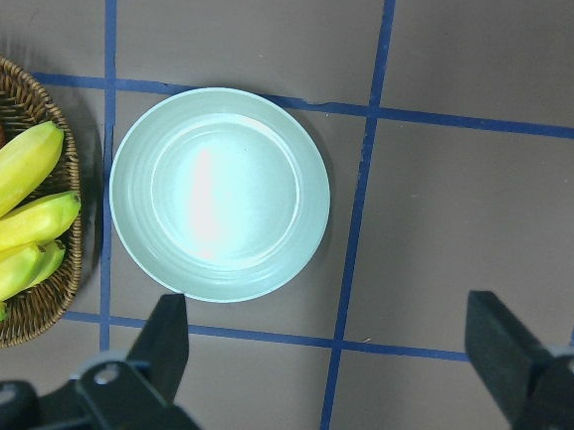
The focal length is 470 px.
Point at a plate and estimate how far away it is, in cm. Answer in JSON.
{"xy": [221, 197], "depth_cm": 43.5}
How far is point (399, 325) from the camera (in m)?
0.472
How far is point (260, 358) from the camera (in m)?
0.483
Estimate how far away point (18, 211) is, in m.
0.386
